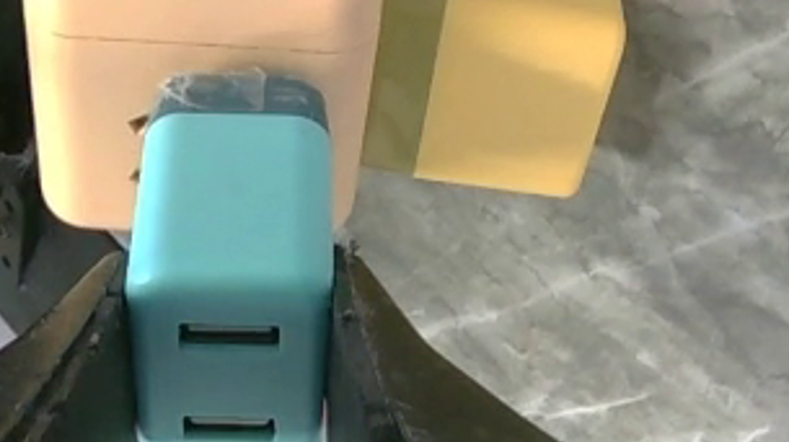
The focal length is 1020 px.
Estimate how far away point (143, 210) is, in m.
0.135
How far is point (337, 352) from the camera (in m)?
0.122
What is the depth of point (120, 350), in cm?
11.1
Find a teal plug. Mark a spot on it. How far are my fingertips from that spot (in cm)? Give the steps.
Where the fingertips would meet: pixel (231, 273), depth ≈ 14.9 cm
Teal plug: pixel (234, 241), depth ≈ 13.2 cm
Forward = object depth - fingertip depth = 13.2 - 14.9 = -1.7 cm
Right of the fingertips ≈ 0.1 cm
Down from the fingertips ≈ -0.6 cm
Total distance = √(forward² + right² + down²) = √((-1.7)² + 0.1² + (-0.6)²) = 1.8 cm
